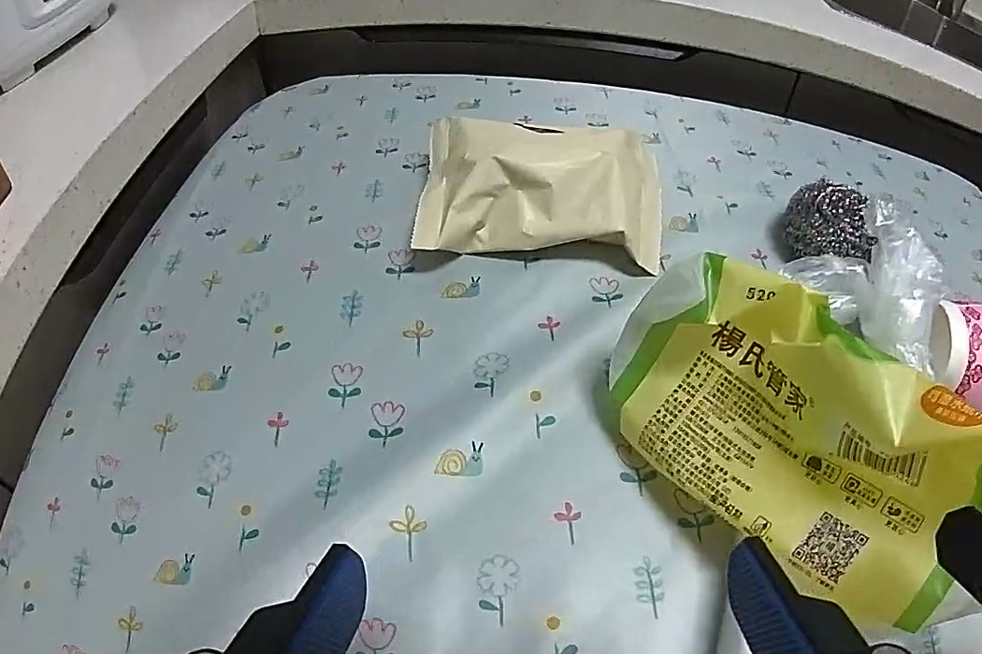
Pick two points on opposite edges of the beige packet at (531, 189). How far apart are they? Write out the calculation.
Actual size ≈ 13.0 cm
Opposite edges: (427, 178), (660, 203)
Apparent size = sqrt((660 - 427)^2 + (203 - 178)^2) = 234 px
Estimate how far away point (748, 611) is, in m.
0.101
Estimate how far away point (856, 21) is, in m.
0.444
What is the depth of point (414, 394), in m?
0.253
